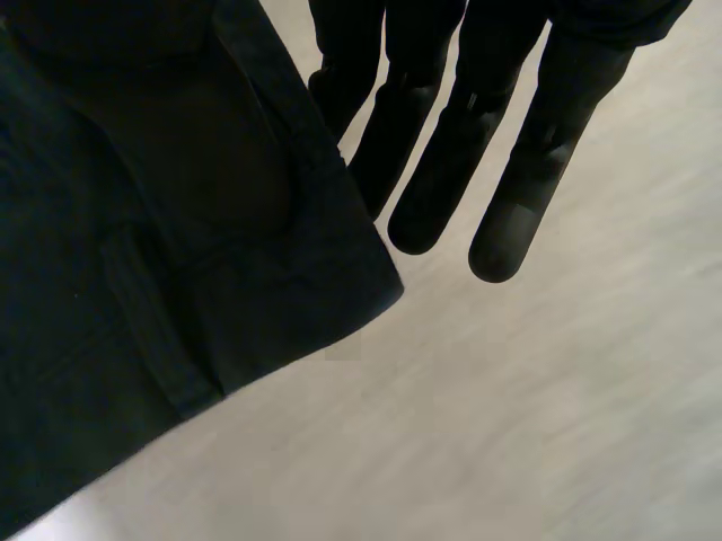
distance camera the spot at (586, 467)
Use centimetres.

53.0 cm

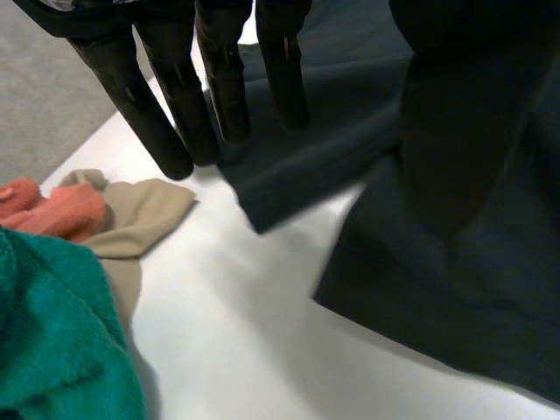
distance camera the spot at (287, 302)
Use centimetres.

22.5 cm

